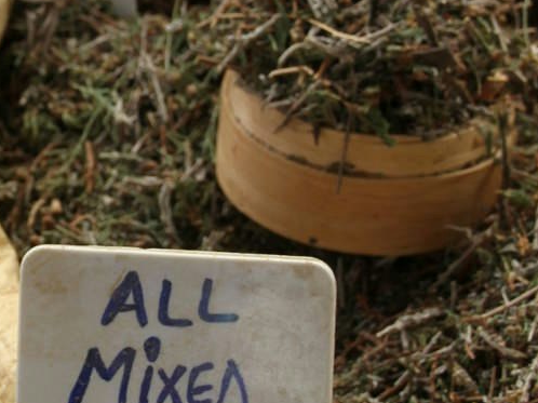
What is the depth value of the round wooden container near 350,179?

about 118 cm

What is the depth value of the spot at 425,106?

about 118 cm

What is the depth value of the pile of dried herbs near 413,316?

about 119 cm

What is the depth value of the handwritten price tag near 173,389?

about 100 cm

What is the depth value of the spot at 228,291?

about 98 cm

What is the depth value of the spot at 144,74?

about 135 cm

